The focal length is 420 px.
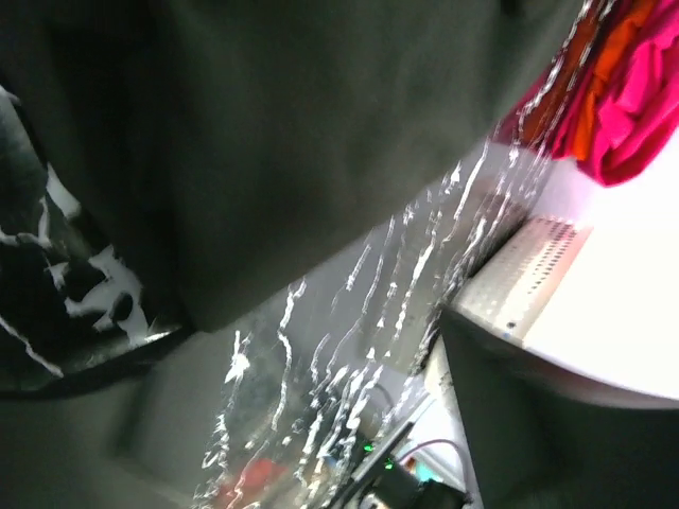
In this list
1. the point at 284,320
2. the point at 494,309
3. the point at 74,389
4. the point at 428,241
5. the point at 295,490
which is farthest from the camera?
the point at 494,309

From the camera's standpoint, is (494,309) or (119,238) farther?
(494,309)

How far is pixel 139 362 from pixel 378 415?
16.59 inches

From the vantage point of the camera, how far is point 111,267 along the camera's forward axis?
0.10 m

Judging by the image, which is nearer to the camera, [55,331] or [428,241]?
[55,331]

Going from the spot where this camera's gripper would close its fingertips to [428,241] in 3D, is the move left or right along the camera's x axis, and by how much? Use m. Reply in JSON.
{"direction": "right", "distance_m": 0.064}

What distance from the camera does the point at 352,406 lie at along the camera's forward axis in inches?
14.22

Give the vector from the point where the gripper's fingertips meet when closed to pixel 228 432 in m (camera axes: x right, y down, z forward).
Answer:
(-0.053, 0.066, 0.053)

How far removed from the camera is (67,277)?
0.10m

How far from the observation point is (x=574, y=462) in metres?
0.06

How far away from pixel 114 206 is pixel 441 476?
99.6 centimetres

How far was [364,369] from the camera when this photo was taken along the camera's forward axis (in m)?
0.33

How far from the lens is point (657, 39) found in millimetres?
372

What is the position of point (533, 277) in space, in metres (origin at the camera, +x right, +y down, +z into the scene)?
(0.215, 0.021, 0.461)

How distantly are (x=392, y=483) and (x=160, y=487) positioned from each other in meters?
0.61

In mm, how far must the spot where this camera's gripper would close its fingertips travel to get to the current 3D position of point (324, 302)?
64

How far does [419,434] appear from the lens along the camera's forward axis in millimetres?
840

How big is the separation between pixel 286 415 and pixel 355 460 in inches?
11.96

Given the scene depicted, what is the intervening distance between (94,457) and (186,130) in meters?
0.06

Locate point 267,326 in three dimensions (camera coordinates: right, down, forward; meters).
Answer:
(-0.032, 0.029, 0.180)

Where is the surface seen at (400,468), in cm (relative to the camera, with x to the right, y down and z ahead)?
(9.2, 32.6, 63.8)

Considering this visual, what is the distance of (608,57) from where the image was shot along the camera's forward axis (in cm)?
40.2

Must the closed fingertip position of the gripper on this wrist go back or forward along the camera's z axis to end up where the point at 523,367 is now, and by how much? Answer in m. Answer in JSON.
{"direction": "back", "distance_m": 0.063}

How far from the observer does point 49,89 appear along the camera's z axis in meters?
0.07

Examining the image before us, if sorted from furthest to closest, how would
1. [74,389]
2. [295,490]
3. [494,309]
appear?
[494,309] → [295,490] → [74,389]

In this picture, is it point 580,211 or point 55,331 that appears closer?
point 55,331
